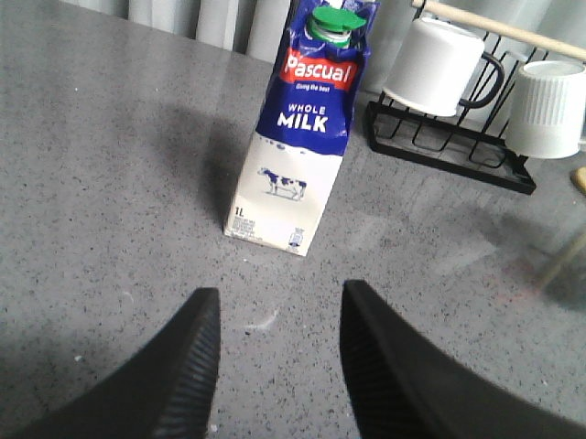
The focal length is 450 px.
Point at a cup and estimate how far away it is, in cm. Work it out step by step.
Position in the image: (440, 54)
Edges: (399, 52), (496, 94)
Span in the image = sqrt((496 - 399)^2 + (94 - 52)^2) = 106 px
Real span ≈ 12.1 cm
Depth = focal length * real span / span in the image = 450 * 12.1 / 106 = 51.4 cm
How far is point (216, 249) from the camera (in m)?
0.36
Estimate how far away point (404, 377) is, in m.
0.07
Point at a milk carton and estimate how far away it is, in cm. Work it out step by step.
Position in the image: (299, 136)
Edges: (263, 107), (349, 133)
Span in the image = sqrt((349 - 263)^2 + (133 - 107)^2) = 90 px
Real span ≈ 6.3 cm
Depth = focal length * real span / span in the image = 450 * 6.3 / 90 = 31.5 cm
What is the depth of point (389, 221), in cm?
46.2
